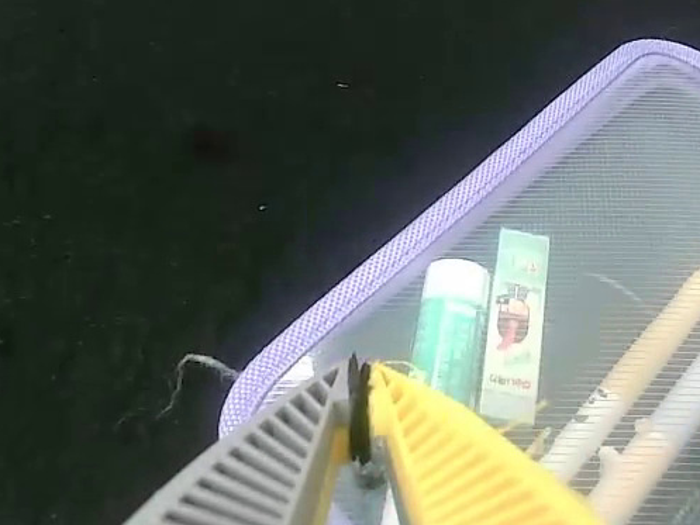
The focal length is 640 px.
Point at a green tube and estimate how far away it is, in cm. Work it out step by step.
Pixel: (448, 323)
Endpoints: (418, 328), (482, 335)
Span in pixels = √((482 - 418)² + (335 - 328)²) = 64 px
Real span ≈ 2.0 cm
Distance from the camera = focal length × real span / span in pixels = 640 × 2.0 / 64 = 20.0 cm
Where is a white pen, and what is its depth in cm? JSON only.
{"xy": [696, 379], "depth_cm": 19.9}
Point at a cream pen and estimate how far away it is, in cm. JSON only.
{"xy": [655, 337], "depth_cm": 20.4}
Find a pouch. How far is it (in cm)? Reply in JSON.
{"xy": [668, 154], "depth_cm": 23.8}
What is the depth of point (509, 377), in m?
0.189
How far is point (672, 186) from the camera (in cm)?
23.1
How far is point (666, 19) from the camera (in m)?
0.269
